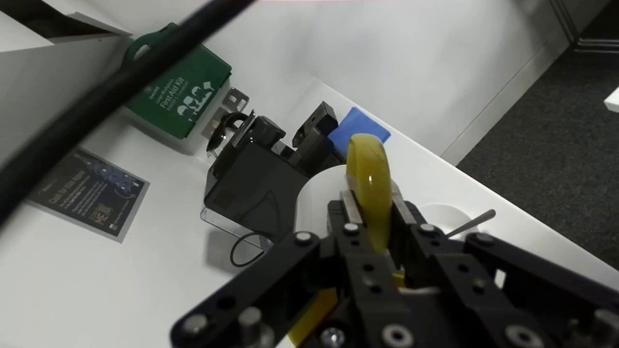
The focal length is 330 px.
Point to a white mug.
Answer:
[312,203]

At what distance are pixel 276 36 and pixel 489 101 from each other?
3.566ft

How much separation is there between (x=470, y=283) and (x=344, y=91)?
1393 mm

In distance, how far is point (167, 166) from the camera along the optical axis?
1.176 m

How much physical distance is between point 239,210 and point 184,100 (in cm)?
65.1

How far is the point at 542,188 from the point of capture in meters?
1.319

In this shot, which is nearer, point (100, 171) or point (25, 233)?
point (25, 233)

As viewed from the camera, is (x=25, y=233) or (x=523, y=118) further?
(x=523, y=118)

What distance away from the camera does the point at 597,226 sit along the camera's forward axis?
1.112 metres

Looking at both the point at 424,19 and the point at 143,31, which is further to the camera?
the point at 424,19

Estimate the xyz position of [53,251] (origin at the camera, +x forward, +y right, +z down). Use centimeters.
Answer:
(62.0, -47.0, 14.5)

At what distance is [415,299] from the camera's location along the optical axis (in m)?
0.095

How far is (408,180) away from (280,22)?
35.64 inches

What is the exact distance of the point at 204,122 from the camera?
1.337 metres

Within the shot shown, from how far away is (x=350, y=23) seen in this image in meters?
1.300

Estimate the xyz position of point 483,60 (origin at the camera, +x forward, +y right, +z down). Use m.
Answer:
(1.509, 0.817, -0.518)

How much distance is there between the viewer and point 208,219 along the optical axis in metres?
0.755

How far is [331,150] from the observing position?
0.854 m
